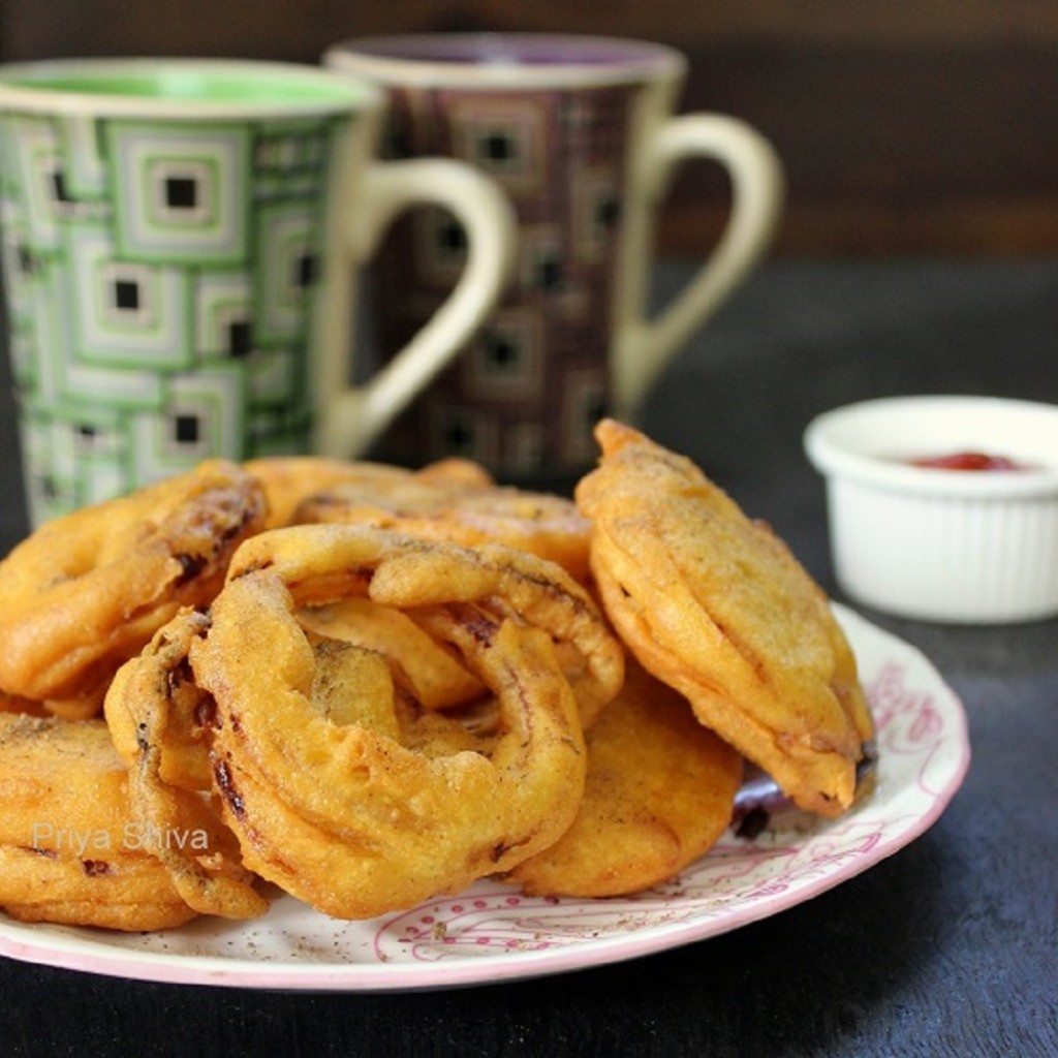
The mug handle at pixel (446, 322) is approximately 3.6 centimetres in width.
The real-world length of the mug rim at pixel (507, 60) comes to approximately 9.0 centimetres.
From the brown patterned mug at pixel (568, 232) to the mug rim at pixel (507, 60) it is 7.8 centimetres.
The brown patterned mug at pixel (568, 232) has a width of 8.6 centimetres.
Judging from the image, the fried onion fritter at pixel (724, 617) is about 7.6 centimetres long.
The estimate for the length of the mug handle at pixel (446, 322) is 7.1 centimetres.
